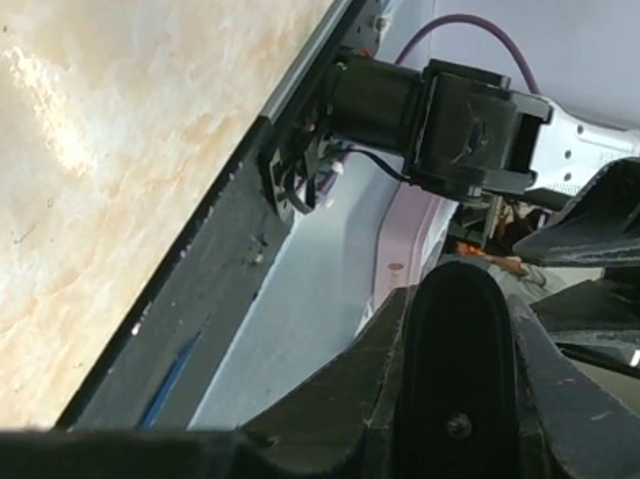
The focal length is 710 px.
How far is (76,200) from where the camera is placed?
28.8cm

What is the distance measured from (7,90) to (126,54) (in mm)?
61

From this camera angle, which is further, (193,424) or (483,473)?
(193,424)

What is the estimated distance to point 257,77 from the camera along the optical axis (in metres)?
0.410

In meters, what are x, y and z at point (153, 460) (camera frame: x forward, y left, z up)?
(0.037, 0.008, -0.011)

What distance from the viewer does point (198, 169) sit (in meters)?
0.378

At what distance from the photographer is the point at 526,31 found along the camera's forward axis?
0.776m

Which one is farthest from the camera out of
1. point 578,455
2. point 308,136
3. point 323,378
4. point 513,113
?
point 308,136

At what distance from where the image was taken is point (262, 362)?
0.573m

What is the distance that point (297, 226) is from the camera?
544 mm

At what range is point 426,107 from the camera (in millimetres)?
464

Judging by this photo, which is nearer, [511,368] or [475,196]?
[511,368]

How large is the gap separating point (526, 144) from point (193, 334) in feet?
0.789

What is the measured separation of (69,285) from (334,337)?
53.2 cm

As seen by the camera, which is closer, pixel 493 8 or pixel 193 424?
pixel 193 424

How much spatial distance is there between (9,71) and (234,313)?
0.859 feet

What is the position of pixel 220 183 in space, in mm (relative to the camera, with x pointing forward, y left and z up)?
(409, 53, 31)

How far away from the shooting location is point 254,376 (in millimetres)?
566

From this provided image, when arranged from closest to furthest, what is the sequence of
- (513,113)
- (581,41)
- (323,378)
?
(323,378) < (513,113) < (581,41)

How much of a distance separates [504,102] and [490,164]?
0.041 meters

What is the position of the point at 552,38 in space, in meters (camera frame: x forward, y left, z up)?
(0.765, -0.264, 0.229)

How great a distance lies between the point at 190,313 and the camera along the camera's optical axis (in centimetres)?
41.2

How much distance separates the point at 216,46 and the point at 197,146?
0.050m
